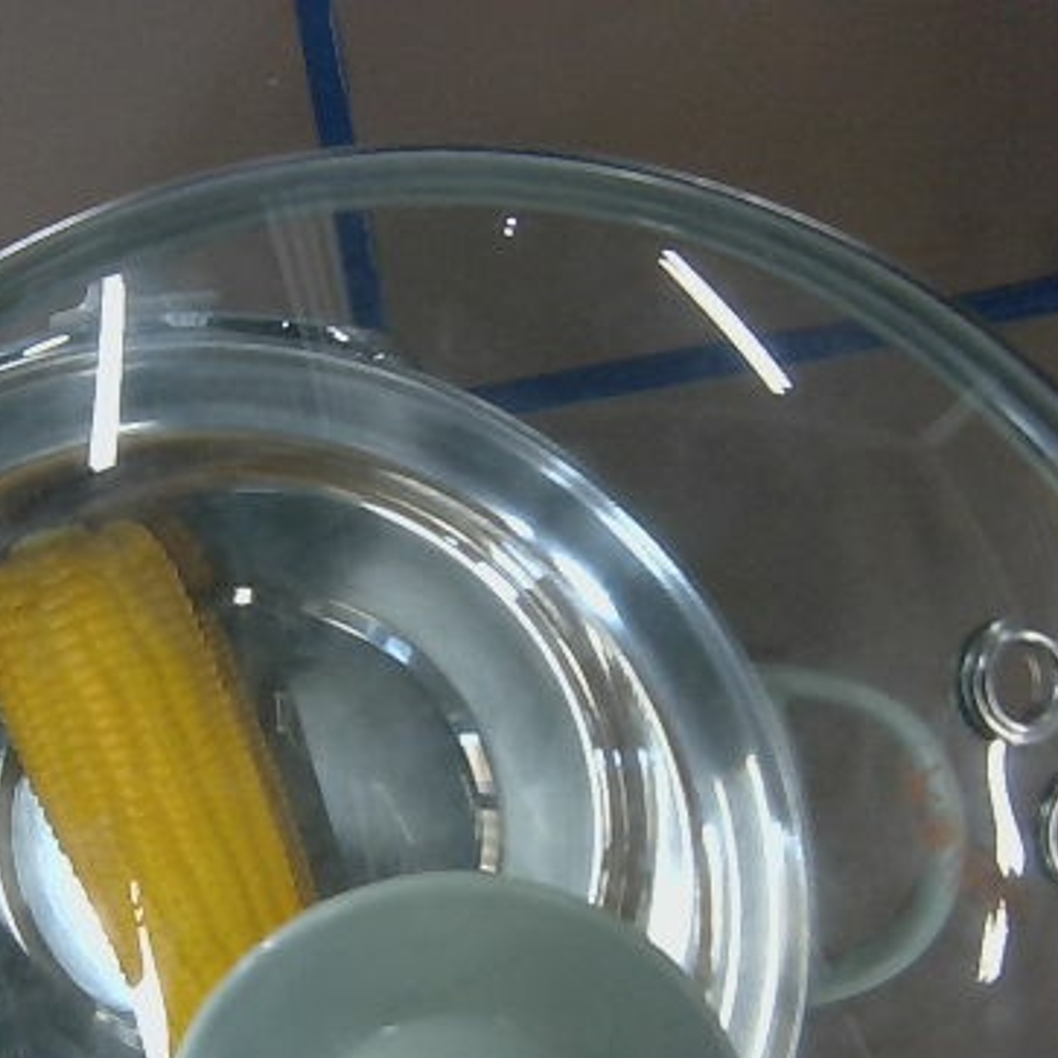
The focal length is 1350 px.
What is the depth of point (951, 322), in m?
0.19
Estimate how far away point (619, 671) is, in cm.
27.3
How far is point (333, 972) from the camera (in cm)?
15.8
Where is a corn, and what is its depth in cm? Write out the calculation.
Location: (109, 683)
Edges: (51, 818), (252, 719)
Size in pixels = sqrt((252 - 51)^2 + (818 - 719)^2) = 224 px
Real size: about 5.1 cm
Depth = focal length * real size / size in pixels = 1350 * 5.1 / 224 = 30.7 cm
